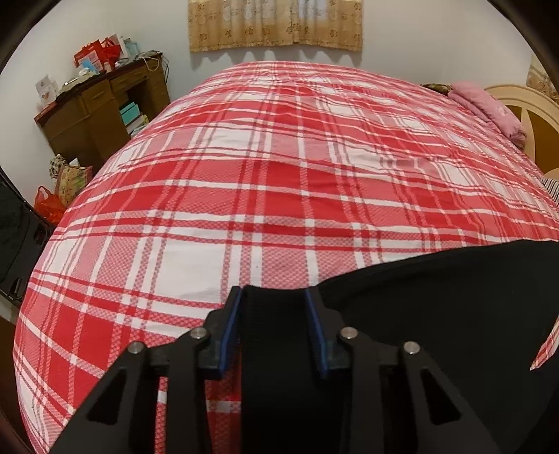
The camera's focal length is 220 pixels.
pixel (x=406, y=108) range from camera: 38.1 cm
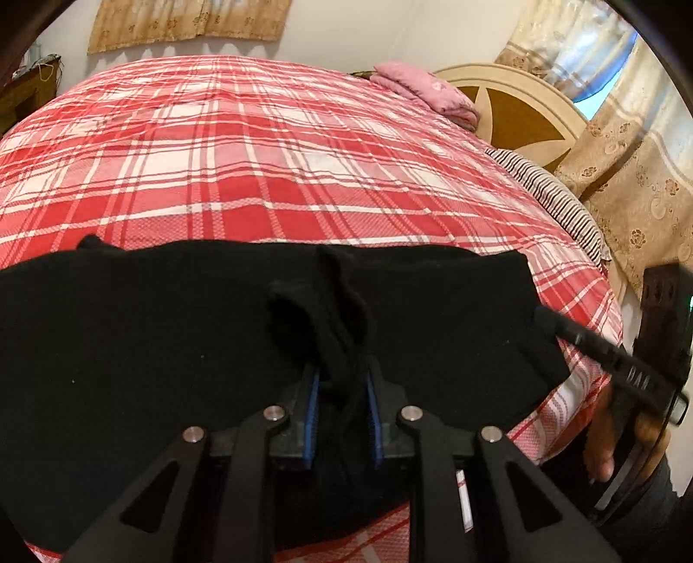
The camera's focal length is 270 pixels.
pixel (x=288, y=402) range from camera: 8.4 cm
